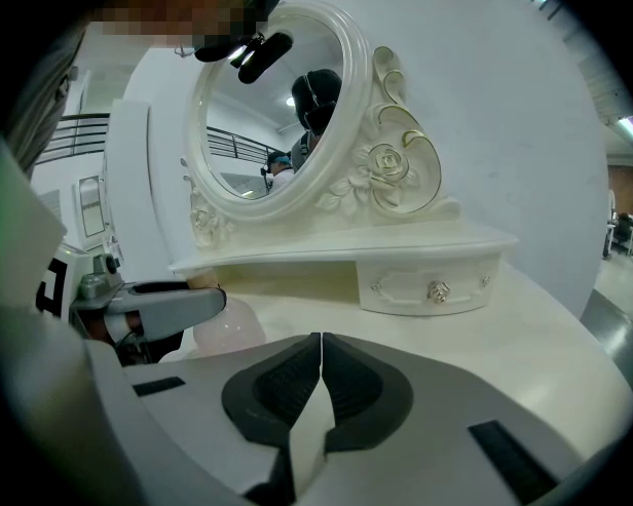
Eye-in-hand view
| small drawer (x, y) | (432, 286) |
